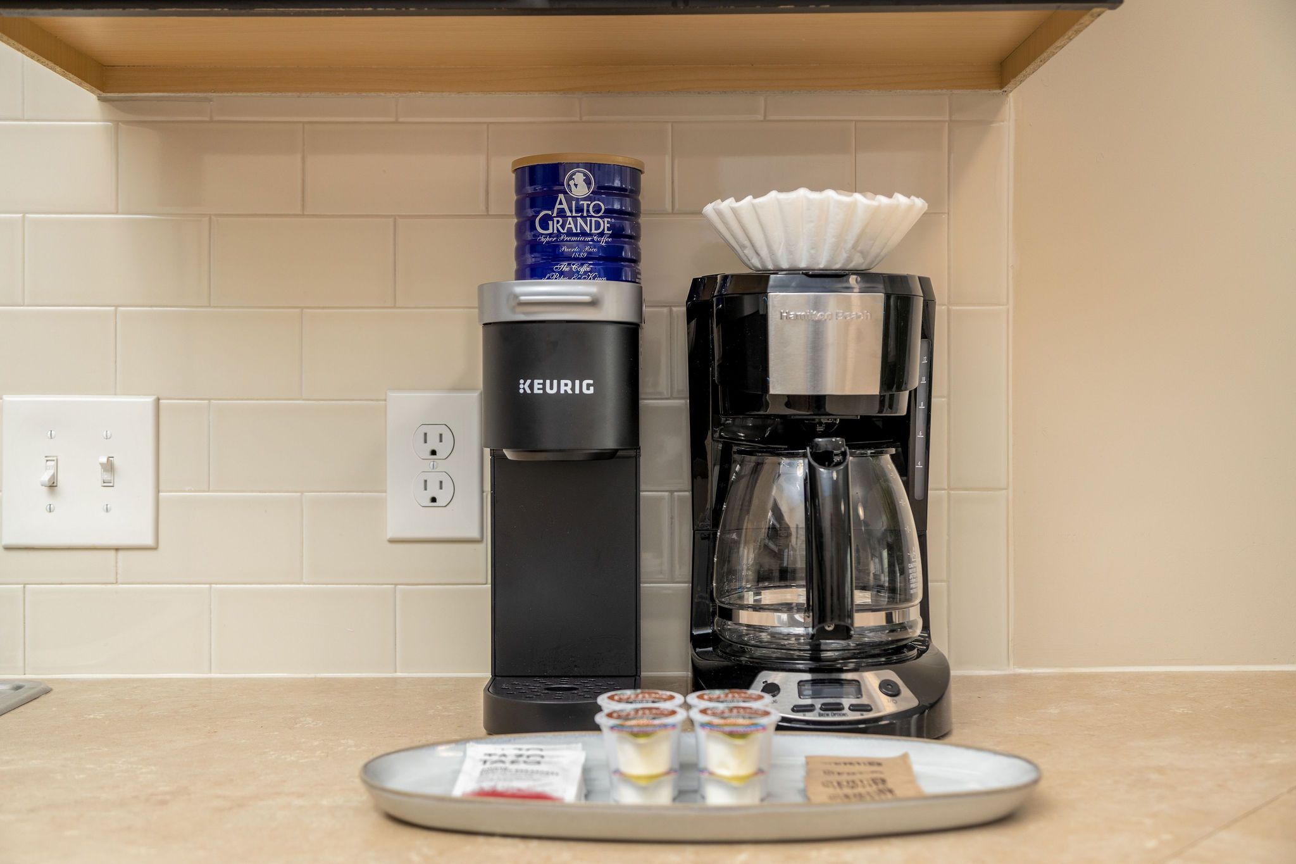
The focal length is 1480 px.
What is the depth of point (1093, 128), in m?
1.203
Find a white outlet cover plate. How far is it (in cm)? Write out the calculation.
Position in the image: (452, 464)
Endpoints: (435, 390), (435, 539)
Apparent size = 539 - 390 = 149 px
Physical size ≈ 12.0 cm
Distance from the camera = focal length * physical size / apparent size = 1480 * 12.0 / 149 = 119.2 cm
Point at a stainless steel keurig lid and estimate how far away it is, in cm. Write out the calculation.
Position in the image: (560, 300)
Endpoints: (477, 300), (643, 300)
Apparent size = 643 - 477 = 166 px
Physical size ≈ 11.0 cm
Distance from the camera = focal length * physical size / apparent size = 1480 * 11.0 / 166 = 98.1 cm
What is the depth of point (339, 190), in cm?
119.4
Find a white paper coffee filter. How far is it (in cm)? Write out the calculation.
Position in the image: (814, 228)
Endpoints: (716, 228), (912, 226)
Apparent size = sqrt((912 - 716)^2 + (228 - 226)^2) = 196 px
Physical size ≈ 13.4 cm
Distance from the camera = focal length * physical size / apparent size = 1480 * 13.4 / 196 = 101.2 cm
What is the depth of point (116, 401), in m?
1.193
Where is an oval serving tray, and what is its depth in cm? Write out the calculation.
Position in the image: (697, 820)
Endpoints: (371, 794), (1034, 784)
Apparent size = sqrt((1034 - 371)^2 + (794 - 784)^2) = 663 px
Physical size ≈ 38.0 cm
Distance from the camera = focal length * physical size / apparent size = 1480 * 38.0 / 663 = 84.8 cm
